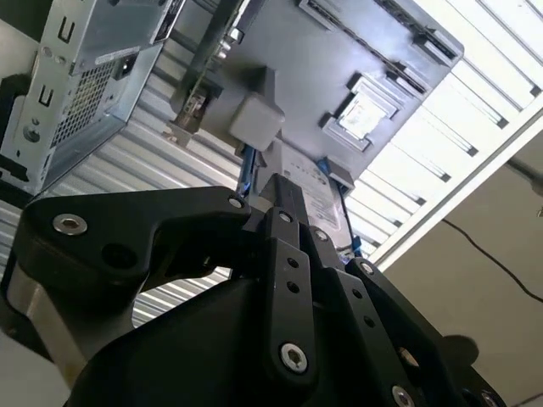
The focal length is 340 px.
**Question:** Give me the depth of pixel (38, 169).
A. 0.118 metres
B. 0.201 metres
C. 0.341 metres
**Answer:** B

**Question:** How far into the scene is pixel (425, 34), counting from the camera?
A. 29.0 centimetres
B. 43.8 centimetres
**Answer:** A

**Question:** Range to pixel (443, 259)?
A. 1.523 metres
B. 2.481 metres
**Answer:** A

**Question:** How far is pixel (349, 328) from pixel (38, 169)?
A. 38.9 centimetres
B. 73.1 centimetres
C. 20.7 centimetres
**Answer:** C

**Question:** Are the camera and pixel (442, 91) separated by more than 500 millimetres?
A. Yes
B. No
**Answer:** B

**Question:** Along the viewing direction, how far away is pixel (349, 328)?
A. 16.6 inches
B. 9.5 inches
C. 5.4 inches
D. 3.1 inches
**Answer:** D

